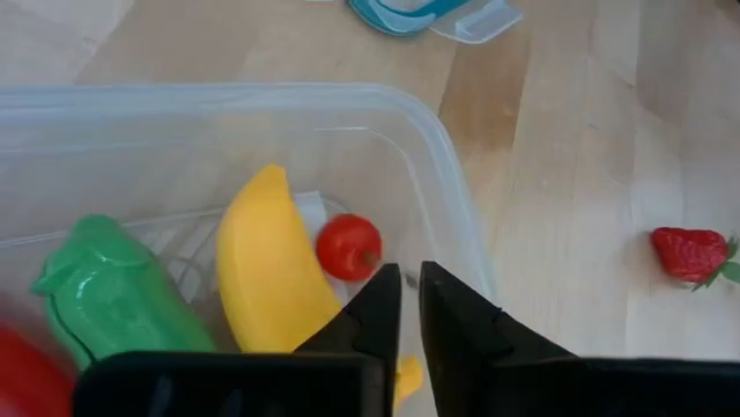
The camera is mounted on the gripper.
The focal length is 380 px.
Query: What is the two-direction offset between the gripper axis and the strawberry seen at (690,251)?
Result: 6.8 in right, then 1.5 in down.
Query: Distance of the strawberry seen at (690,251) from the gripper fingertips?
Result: Approximately 7.9 in.
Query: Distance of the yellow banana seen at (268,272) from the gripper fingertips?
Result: Approximately 1.6 in.
